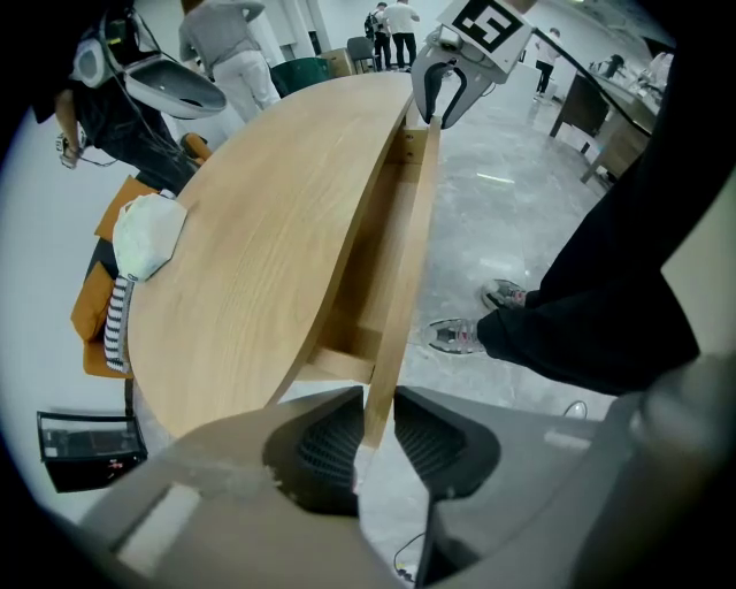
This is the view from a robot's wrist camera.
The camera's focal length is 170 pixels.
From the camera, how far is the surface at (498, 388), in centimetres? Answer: Maybe 44 cm.
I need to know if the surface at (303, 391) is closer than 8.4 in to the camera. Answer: No
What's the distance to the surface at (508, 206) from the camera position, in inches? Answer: 24 in or so.
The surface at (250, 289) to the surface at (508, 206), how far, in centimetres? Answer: They're about 96 cm apart.
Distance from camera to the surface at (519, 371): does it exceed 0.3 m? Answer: Yes
